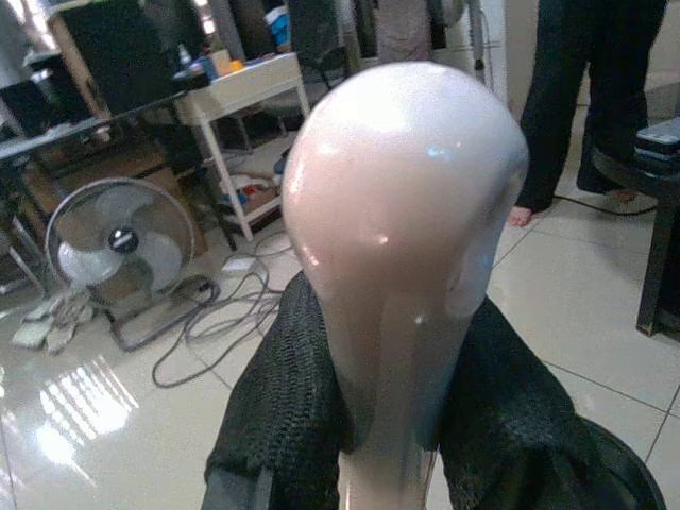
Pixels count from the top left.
So how far away from us is point (424, 449) in this picture? Measure in inches. A rough figure will do. Reply in plain English.
The camera is 3 inches from point (424, 449).

Point (223, 357) — depth? Measure in inches. A rough figure will do. Reply in plain English.
Close to 48 inches.

Depth estimate for point (608, 395), please. Measure in inches. A rough figure will do. Reply in plain English.
Depth: 35 inches.

Estimate, in the real 3D scene, the distance from point (608, 395) to point (332, 394). Measure in inches. A rough figure will do. Reply in plain English.
I'd say 40 inches.

Estimate the camera's range to point (47, 469). Measure in inches. A rough figure will do. Reply in plain English.
Roughly 40 inches.

